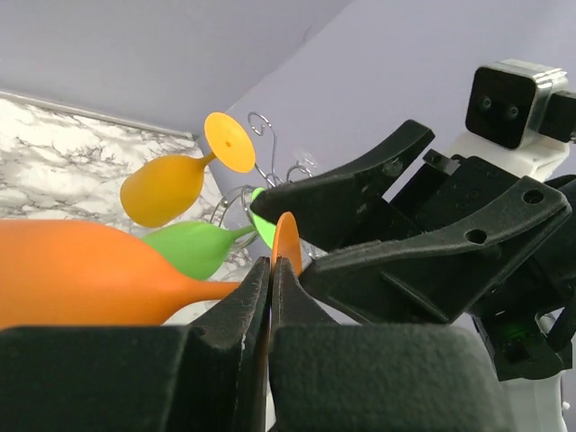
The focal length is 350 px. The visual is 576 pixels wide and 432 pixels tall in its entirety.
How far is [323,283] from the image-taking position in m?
0.142

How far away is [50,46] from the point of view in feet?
1.843

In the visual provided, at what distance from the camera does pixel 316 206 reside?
202 mm

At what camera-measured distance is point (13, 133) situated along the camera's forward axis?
56.4 centimetres

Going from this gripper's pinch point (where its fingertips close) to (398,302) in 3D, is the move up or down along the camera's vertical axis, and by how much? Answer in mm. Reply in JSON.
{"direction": "down", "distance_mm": 21}

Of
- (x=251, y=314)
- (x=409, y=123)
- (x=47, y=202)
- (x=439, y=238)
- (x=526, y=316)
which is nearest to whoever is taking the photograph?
(x=251, y=314)

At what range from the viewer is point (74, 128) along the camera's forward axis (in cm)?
66.7

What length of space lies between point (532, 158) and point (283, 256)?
15.0cm

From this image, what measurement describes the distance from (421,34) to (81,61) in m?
0.663

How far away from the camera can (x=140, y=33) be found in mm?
618

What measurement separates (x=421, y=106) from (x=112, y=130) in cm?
65.8

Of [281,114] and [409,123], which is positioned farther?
[281,114]

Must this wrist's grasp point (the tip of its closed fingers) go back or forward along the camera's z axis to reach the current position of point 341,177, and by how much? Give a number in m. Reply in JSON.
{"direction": "forward", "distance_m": 0.051}

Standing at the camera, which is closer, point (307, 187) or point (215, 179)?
point (307, 187)

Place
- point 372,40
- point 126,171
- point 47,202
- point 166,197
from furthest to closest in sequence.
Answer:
point 372,40, point 126,171, point 47,202, point 166,197

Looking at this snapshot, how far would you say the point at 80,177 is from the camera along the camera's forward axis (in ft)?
2.046

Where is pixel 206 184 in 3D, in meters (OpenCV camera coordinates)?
(-0.221, -0.095, 0.922)

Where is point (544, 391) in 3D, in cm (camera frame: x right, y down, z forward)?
(18.7, 12.6, 25.8)

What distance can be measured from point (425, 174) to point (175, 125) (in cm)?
83.5

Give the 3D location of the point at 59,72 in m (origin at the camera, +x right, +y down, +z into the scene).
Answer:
(-0.407, -0.261, 0.614)

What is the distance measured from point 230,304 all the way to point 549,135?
0.643ft

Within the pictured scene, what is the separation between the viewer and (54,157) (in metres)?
0.603

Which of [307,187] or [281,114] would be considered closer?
[307,187]

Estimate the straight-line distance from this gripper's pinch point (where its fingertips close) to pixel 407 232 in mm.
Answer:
95

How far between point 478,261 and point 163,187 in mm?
357

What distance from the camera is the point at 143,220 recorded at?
44.6 centimetres

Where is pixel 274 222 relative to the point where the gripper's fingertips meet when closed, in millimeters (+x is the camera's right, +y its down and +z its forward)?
(-3, -18, 48)
